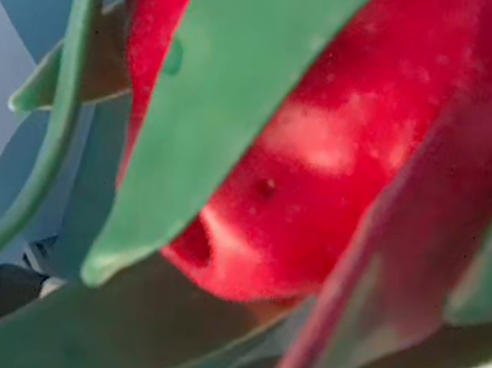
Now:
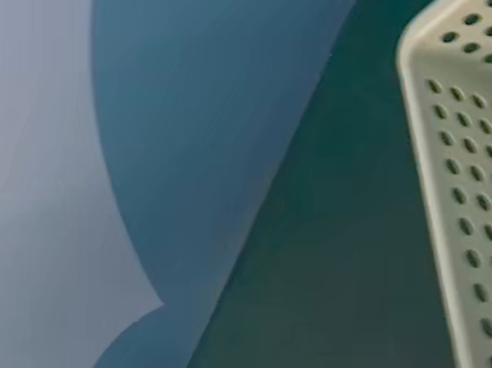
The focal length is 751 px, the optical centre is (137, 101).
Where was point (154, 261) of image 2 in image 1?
[41, 46]
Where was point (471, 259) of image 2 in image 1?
out of view
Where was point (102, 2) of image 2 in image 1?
out of view
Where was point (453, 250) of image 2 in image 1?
out of view
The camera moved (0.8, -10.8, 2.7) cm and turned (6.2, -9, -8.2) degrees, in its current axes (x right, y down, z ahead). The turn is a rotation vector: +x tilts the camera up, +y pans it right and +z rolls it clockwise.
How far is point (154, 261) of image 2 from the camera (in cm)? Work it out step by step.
Same point in image 1: (41, 46)
Lens distortion: small, but non-square pixels can throw off triangulation
Depth by eye ≈ 66.2 cm
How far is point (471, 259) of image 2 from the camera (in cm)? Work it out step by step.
Same point in image 1: out of view, so can't triangulate
Depth by eye ≈ 32.8 cm
